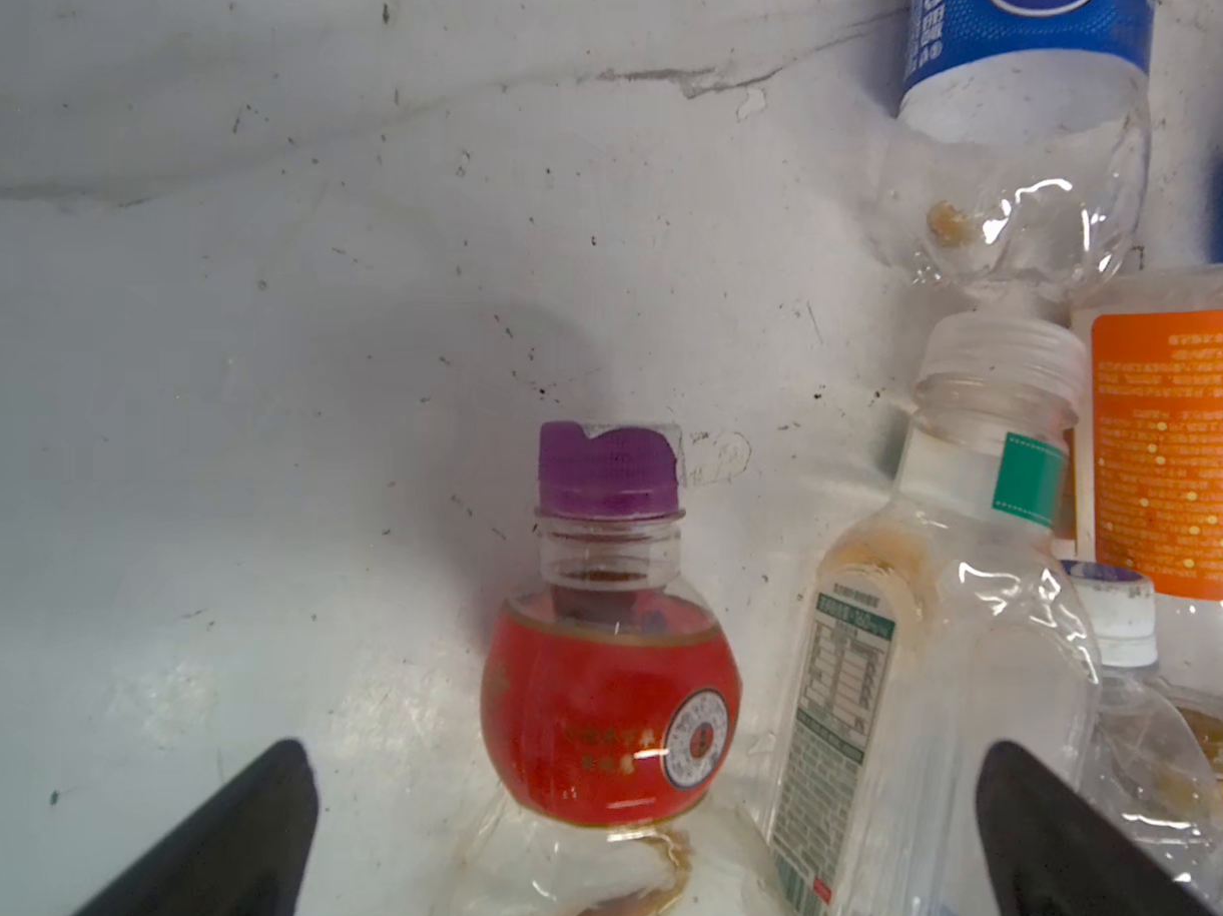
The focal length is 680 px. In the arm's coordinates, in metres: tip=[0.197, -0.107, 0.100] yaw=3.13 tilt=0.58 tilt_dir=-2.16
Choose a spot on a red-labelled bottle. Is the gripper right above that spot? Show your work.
Red-labelled bottle: pixel (607, 700)
Going straight down, the gripper lands at: (581, 688)
Gap right in the picture ≈ 0.004 m
Gap up in the picture ≈ -0.003 m
Picture right, in the arm's axes = (cos(yaw), sin(yaw)) = (cos(3.13), sin(3.13)) = (-1.000, 0.012)
Picture up, in the arm's axes = (-sin(yaw), cos(yaw)) = (-0.012, -1.000)
Move = gap right · picture right + gap up · picture up = 0.004 · (-1.000, 0.012) + (-0.003) · (-0.012, -1.000) = (-0.004, 0.003) m
Target = tip + move = (0.197, -0.107) + (-0.004, 0.003) = (0.193, -0.104) m
Distance to move = √((-0.004)² + 0.003²) = 0.005 m
Lined up (within 0.02 m)? 0.005 < 0.02, so yes
